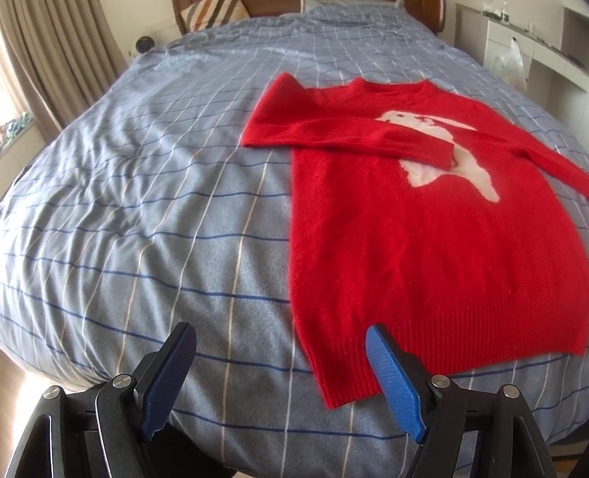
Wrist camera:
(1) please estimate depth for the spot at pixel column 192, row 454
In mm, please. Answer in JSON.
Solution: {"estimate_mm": 146}
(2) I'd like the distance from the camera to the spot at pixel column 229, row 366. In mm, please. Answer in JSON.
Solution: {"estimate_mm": 176}
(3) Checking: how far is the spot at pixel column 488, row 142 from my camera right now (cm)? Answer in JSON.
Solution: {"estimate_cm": 29.3}
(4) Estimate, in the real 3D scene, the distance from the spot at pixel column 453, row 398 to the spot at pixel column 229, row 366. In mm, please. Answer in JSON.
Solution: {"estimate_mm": 157}
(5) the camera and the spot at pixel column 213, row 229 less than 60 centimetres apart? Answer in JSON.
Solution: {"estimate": true}
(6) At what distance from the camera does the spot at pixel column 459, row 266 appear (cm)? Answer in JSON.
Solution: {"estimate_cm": 18.2}
